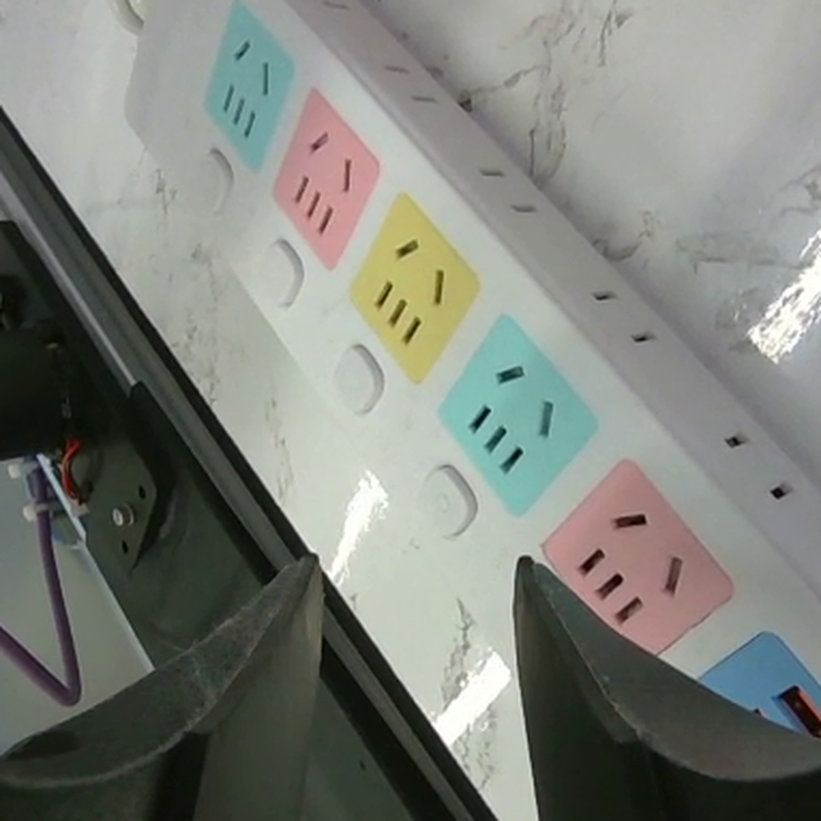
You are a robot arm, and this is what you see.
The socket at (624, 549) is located 0.049 m from the end effector's fingertips.
